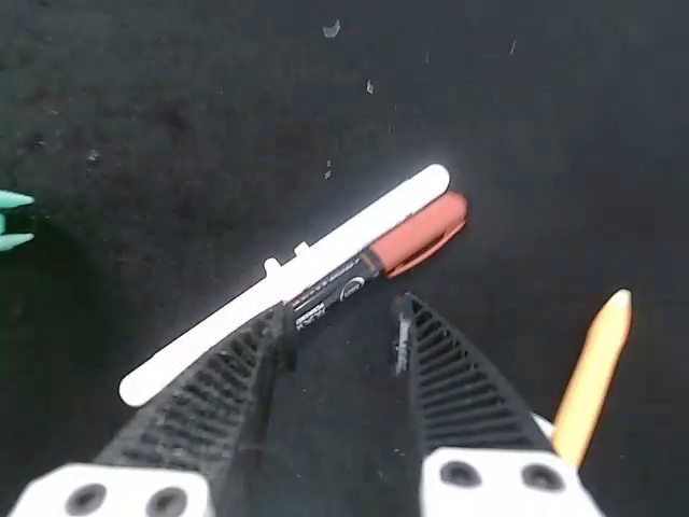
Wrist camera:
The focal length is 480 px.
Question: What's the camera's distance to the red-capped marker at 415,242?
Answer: 7.2 in.

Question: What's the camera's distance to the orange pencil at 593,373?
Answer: 6.9 in.

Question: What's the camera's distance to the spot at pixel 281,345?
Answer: 4.8 in.

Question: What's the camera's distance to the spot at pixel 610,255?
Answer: 7.5 in.

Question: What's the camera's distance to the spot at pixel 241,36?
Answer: 7.9 in.

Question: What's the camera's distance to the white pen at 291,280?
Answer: 7.0 in.

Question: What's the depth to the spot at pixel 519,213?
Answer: 7.6 in.

